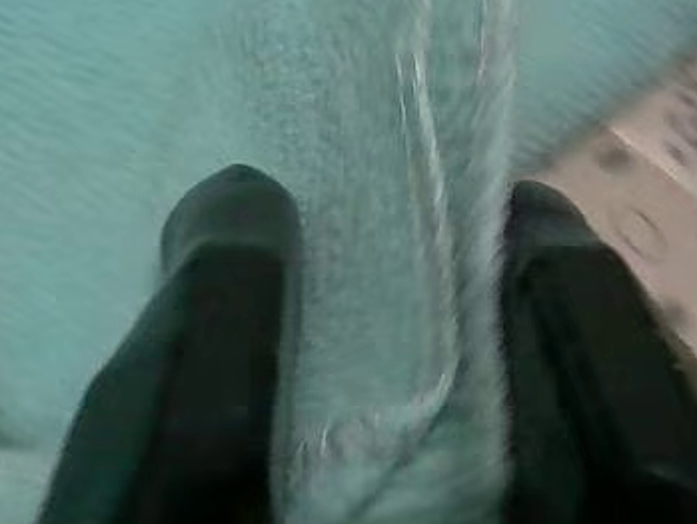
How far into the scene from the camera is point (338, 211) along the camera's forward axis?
0.304 ft

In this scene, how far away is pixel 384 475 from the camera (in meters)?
0.072

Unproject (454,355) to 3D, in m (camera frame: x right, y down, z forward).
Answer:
(0.010, 0.008, 0.075)

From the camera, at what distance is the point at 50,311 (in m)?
0.098

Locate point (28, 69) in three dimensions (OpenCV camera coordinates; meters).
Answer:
(-0.045, -0.027, 0.110)

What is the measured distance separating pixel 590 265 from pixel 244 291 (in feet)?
0.100

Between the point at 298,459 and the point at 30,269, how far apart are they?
0.155ft

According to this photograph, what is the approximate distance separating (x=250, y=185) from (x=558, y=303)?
0.035m

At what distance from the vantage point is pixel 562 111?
0.138 m

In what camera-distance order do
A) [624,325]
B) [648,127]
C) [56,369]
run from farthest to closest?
1. [648,127]
2. [56,369]
3. [624,325]

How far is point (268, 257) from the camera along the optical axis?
2.89 inches

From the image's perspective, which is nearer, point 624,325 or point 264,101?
point 624,325

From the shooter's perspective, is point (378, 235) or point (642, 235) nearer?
point (378, 235)

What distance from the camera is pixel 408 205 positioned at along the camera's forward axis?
0.087m

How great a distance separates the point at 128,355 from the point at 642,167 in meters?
0.108

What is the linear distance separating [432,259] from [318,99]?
0.099 ft

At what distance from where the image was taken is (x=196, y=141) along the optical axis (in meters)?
0.110

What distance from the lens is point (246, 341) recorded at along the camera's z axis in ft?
0.213

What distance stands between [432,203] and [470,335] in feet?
0.053

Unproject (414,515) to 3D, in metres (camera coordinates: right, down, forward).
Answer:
(0.006, 0.021, 0.072)

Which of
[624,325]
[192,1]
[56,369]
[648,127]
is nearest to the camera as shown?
[624,325]

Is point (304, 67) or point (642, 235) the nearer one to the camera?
point (304, 67)

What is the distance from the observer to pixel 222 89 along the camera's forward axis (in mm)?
111
